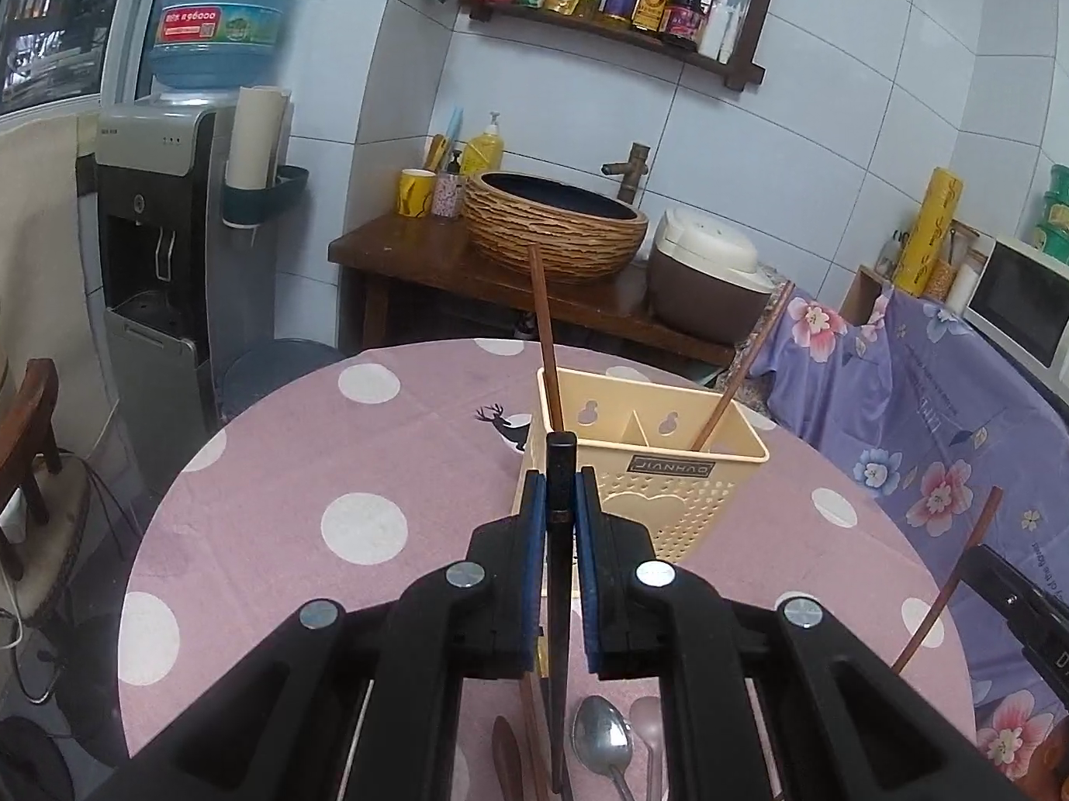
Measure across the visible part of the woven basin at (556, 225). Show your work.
Actual span: about 35.2 cm
Edges: (460, 208), (636, 252)
Span in the image = sqrt((636 - 460)^2 + (252 - 208)^2) = 181 px
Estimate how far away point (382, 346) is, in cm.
92.0
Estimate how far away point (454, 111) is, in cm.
107.5
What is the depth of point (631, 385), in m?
0.312
